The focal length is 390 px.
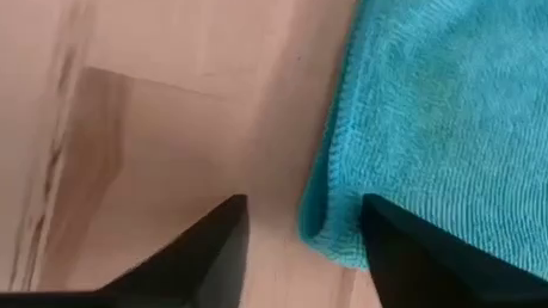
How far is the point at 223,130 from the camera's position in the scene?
0.105 meters

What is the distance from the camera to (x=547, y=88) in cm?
11.8

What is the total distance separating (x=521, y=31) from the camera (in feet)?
0.380

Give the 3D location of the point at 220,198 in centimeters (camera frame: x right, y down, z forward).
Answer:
(-1.5, 1.2, 10.6)

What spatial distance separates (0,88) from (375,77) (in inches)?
3.69

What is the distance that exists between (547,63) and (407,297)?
3.50 inches

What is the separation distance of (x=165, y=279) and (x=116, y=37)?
0.063m

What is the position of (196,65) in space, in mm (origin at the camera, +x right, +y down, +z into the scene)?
(-20, -23, 101)

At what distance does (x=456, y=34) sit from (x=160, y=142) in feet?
0.291

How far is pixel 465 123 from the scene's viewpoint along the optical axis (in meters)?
0.114

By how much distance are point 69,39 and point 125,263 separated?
5.7 cm

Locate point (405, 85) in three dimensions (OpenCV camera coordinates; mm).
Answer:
(37, -19, 110)

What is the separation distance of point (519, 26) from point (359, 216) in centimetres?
7.5

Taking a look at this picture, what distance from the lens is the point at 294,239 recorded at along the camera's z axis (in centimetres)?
11.3

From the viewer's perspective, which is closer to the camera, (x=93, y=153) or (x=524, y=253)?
(x=93, y=153)

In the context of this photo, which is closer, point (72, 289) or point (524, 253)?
point (72, 289)

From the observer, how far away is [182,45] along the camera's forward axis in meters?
0.100

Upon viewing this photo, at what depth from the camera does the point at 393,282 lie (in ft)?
0.280

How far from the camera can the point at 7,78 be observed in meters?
0.088

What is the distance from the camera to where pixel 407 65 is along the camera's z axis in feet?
0.358
